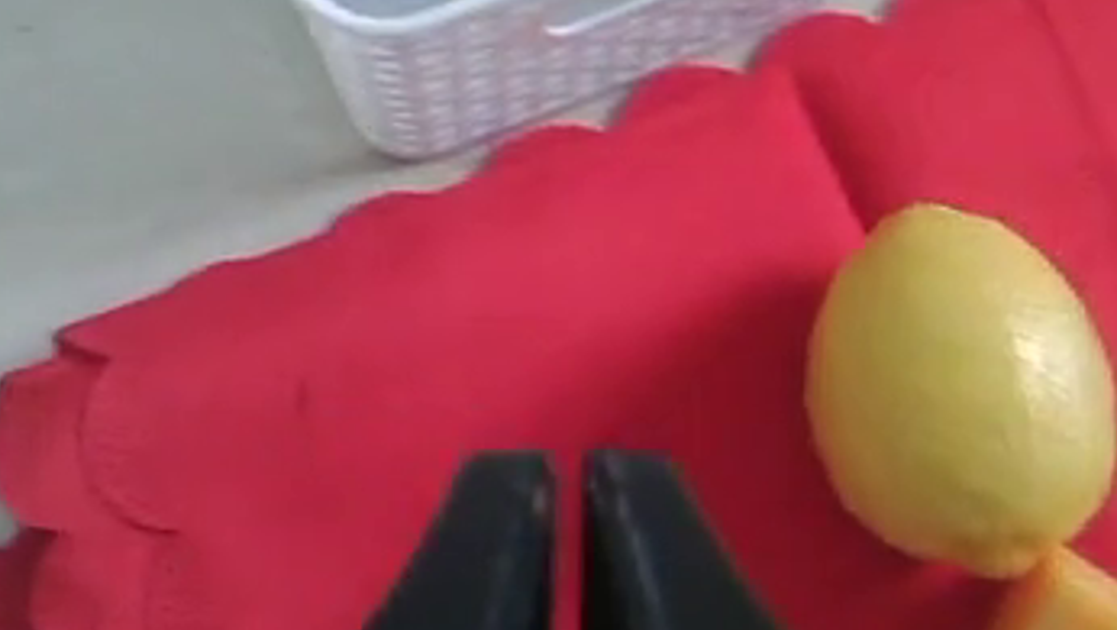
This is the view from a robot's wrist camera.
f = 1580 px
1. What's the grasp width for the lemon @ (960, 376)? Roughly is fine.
~6 centimeters
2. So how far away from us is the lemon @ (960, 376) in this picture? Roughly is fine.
~29 centimeters
